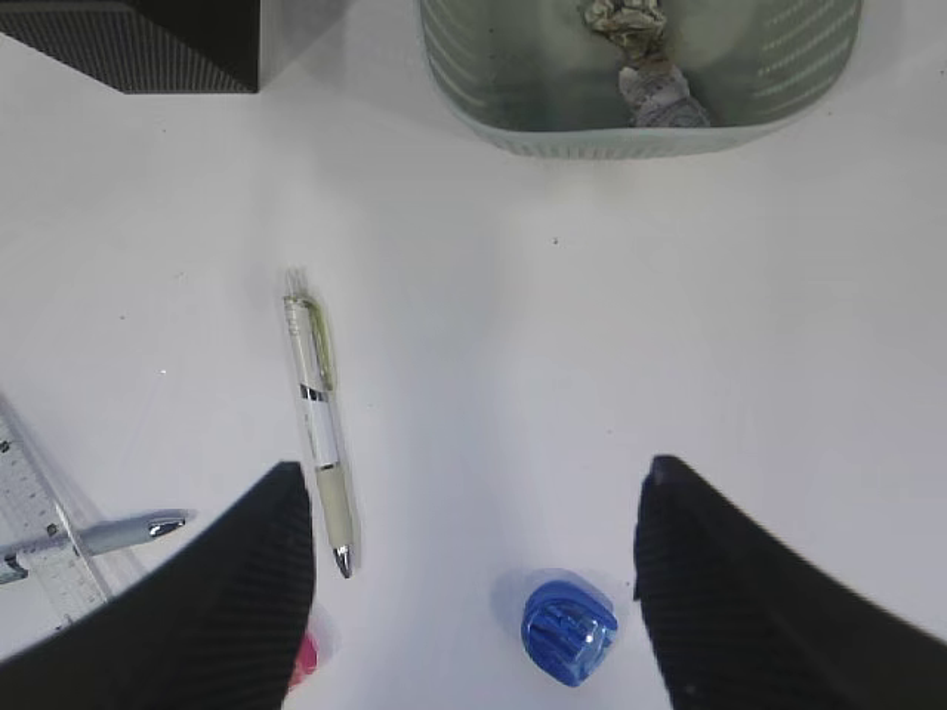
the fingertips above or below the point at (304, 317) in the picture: Below.
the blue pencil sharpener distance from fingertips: 24 cm.
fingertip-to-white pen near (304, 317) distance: 24 cm.
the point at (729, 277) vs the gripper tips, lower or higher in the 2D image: Higher.
